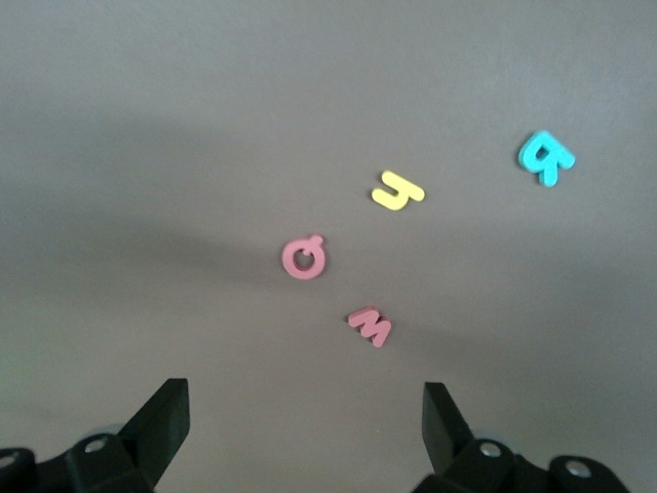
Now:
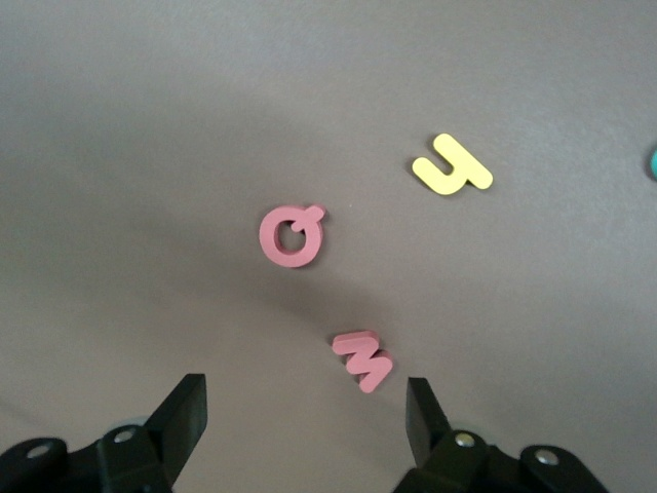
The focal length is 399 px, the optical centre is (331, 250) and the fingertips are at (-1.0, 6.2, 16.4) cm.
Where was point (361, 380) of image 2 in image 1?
[373, 340]
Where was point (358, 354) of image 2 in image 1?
[367, 323]
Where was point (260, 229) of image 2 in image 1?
[282, 259]
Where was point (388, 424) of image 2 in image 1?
[396, 366]
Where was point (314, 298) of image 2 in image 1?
[328, 294]
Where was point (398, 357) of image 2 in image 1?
[394, 319]
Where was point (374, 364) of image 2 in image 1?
[379, 327]
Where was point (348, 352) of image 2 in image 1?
[360, 324]
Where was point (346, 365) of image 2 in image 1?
[360, 332]
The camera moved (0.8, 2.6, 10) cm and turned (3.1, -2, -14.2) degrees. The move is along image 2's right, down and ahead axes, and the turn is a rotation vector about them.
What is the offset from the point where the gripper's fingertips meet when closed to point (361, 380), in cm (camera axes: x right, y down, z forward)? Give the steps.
Match in image 1: (373, 340)
Lens distortion: small
Corrected for the turn = (373, 340) rotated by (-3.1, 2, 14.2) degrees = (361, 373)
Shift in y = 373 - 380 = -7 px, too small to triangulate
Depth: about 22.3 cm
Right of the camera = (x - centre x) * depth / focal length = (361 - 331) * 22.3 / 399 = 1.7 cm
Down from the camera = (y - centre y) * depth / focal length = (380 - 250) * 22.3 / 399 = 7.3 cm
Offset = (right, down, depth) - fingertips = (1.7, 7.3, 22.3) - (-1.0, 6.2, 16.4) = (2.7, 1.1, 5.9) cm
Between the fingers? no
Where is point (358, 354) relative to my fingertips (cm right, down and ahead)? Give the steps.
Match in image 1: (367, 323)
Lens distortion: small
Corrected for the turn = (367, 323) rotated by (-3.1, 2, 14.2) degrees = (359, 354)
Shift in x = 359 - 358 = 1 px, too small to triangulate
Depth: about 21.9 cm
Right of the camera = (x - centre x) * depth / focal length = (358 - 331) * 21.9 / 399 = 1.5 cm
Down from the camera = (y - centre y) * depth / focal length = (354 - 250) * 21.9 / 399 = 5.7 cm
Offset = (right, down, depth) - fingertips = (1.5, 5.7, 21.9) - (-1.0, 6.2, 16.4) = (2.5, -0.5, 5.5) cm
Between the fingers? no
